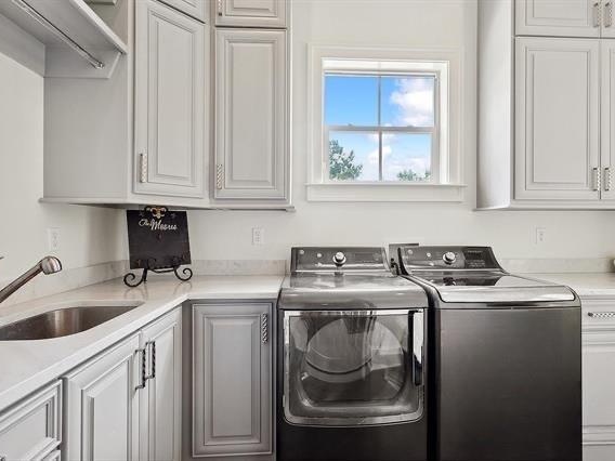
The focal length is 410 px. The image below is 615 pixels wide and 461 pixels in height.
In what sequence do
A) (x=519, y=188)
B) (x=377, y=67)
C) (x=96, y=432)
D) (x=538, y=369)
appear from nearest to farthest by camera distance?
(x=96, y=432), (x=538, y=369), (x=519, y=188), (x=377, y=67)

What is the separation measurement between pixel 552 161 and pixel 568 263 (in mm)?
769

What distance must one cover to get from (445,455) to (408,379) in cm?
36

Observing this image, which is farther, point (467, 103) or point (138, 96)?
point (467, 103)

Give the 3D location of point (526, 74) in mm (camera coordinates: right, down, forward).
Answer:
(1230, -877, 2264)

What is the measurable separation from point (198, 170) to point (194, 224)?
520 millimetres

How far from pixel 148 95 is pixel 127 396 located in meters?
1.29

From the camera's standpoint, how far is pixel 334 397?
180cm

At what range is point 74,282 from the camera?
6.39ft

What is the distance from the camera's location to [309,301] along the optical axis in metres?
1.78

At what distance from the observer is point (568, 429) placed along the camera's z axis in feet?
5.91

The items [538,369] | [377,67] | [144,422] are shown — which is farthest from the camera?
[377,67]

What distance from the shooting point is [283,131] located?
7.28 feet

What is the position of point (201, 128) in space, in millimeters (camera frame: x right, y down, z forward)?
(-547, -531, 2151)

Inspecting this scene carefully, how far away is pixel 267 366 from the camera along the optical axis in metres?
1.93

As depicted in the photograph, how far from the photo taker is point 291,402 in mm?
1791

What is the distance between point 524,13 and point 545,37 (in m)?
0.18

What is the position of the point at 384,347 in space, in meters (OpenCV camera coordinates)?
(0.34, 0.52, 1.81)

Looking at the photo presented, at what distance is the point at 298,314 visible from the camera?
70.4 inches

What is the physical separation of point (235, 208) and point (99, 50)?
3.10 ft

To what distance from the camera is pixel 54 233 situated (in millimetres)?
1811

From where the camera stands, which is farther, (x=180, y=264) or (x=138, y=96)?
(x=180, y=264)

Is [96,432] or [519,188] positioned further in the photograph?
[519,188]
